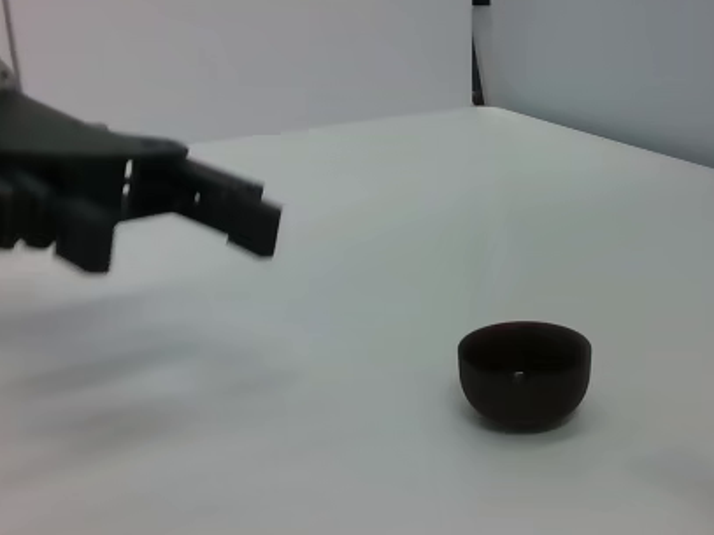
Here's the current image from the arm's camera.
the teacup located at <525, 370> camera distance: 41.0 centimeters
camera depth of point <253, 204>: 39.9 centimeters
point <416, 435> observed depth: 39.7 centimeters
